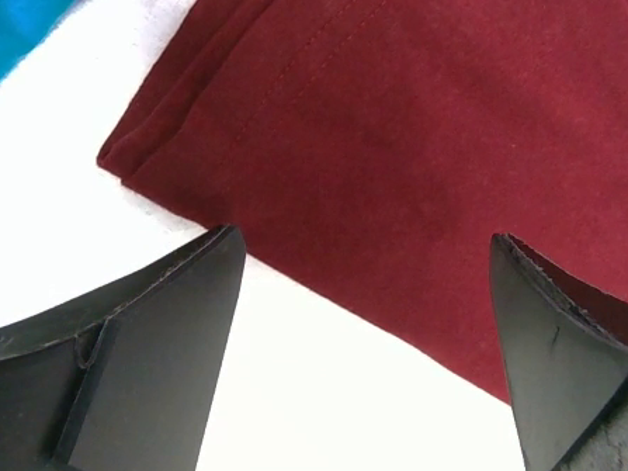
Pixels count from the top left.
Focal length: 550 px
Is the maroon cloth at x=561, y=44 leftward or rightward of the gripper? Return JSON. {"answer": "right"}
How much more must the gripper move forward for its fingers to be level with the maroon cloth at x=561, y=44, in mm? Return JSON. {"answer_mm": 57}
